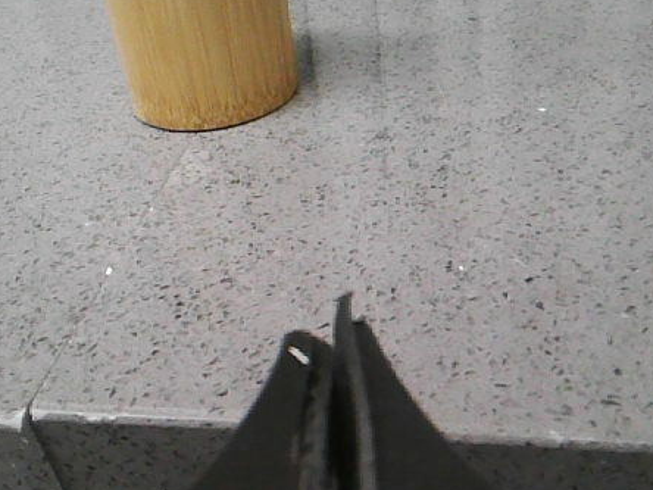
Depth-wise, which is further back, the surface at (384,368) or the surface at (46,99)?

The surface at (46,99)

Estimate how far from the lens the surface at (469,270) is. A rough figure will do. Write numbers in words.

Nine inches

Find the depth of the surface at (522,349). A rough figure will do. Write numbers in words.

Eight inches

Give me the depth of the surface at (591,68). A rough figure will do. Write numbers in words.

Thirteen inches

